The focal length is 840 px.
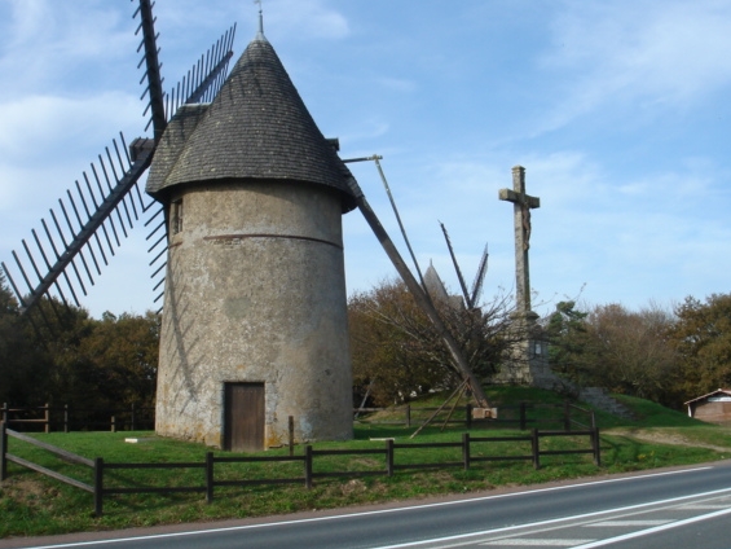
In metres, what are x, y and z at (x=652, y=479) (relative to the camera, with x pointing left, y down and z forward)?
(-6.35, 4.54, 18.63)

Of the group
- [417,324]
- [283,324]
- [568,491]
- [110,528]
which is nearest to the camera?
[110,528]

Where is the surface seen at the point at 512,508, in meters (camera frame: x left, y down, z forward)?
(-2.53, 4.01, 14.49)

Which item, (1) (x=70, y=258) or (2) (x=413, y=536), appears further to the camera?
(1) (x=70, y=258)

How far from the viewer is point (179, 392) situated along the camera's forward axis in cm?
2127

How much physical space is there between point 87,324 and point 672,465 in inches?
1208

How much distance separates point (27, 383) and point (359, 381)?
17.3 m

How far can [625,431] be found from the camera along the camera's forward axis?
93.4ft

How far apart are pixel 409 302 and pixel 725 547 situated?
1390 inches

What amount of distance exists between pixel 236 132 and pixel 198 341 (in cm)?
547

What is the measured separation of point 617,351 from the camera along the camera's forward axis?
5538 cm

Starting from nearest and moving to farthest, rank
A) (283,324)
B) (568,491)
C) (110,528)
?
(110,528)
(568,491)
(283,324)

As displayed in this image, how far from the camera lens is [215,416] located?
2050 centimetres

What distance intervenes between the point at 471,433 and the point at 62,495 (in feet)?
40.7

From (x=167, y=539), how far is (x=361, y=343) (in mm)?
32402

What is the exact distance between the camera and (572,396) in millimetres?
35539

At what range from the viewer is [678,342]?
58.6m

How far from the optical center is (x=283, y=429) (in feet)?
67.3

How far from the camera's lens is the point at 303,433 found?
67.8ft

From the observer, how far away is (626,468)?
21.7 m

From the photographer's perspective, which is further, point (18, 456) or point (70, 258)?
point (70, 258)

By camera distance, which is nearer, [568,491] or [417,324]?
[568,491]

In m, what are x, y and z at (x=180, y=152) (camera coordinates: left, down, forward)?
(5.14, -3.40, 23.42)
